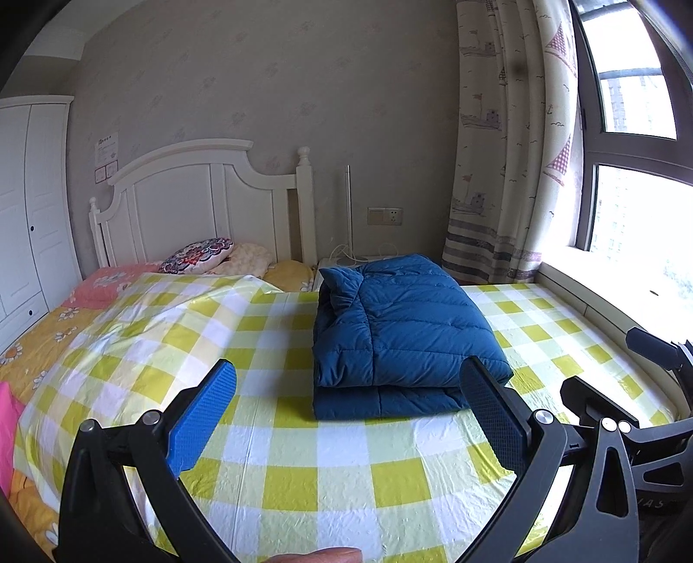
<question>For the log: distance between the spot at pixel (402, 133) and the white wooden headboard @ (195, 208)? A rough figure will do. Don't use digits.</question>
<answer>one hundred eleven centimetres</answer>
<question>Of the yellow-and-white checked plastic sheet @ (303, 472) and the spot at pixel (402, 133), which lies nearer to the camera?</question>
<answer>the yellow-and-white checked plastic sheet @ (303, 472)</answer>
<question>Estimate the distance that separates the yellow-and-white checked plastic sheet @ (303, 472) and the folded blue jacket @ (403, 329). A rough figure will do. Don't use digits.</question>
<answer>twenty centimetres</answer>
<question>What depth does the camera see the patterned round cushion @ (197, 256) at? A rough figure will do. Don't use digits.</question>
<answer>ninety-eight centimetres</answer>
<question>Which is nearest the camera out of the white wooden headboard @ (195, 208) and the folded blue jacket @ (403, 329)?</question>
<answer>the folded blue jacket</answer>
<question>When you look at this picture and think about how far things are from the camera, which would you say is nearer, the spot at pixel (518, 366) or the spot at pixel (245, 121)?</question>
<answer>the spot at pixel (518, 366)</answer>
